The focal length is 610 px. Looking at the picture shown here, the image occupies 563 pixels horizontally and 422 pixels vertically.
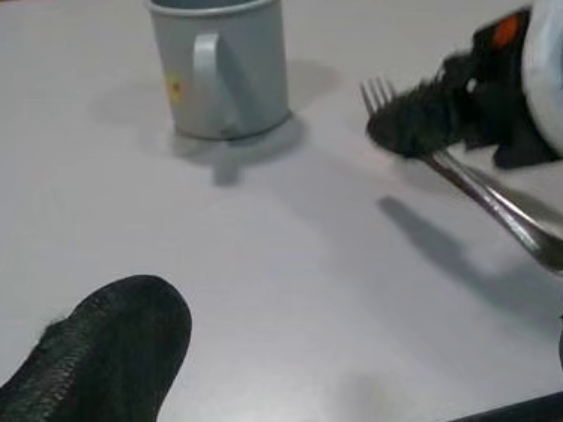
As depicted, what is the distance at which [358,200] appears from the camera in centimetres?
31.4

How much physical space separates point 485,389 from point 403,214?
11.2cm

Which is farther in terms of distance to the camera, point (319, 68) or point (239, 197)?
point (319, 68)

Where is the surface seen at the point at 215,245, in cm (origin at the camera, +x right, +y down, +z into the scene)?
(-3.1, 1.7, 29.5)

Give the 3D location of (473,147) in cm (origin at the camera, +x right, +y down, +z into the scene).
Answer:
(8.0, -2.6, 25.2)

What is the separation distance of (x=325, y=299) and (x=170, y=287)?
0.162m

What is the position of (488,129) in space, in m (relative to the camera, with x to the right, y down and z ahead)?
(0.080, -0.031, 0.235)

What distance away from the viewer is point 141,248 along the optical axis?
29.8 centimetres

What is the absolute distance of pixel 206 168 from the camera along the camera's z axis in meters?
0.357

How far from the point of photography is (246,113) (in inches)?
14.70

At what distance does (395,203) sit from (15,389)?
0.849ft

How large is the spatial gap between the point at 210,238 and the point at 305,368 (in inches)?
3.85

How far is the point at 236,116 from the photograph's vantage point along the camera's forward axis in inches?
14.63

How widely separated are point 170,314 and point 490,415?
0.145m

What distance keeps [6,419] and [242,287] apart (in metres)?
0.206

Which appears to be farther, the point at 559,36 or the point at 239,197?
the point at 239,197

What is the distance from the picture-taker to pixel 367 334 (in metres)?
0.236

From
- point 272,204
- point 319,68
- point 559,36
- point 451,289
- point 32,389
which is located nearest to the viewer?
point 32,389

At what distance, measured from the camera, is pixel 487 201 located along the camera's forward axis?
299mm

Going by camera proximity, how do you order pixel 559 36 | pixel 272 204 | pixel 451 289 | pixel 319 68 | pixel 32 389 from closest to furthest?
1. pixel 32 389
2. pixel 559 36
3. pixel 451 289
4. pixel 272 204
5. pixel 319 68

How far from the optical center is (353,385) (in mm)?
216

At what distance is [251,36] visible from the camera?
35.2 cm

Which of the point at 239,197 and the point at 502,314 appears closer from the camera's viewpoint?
the point at 502,314
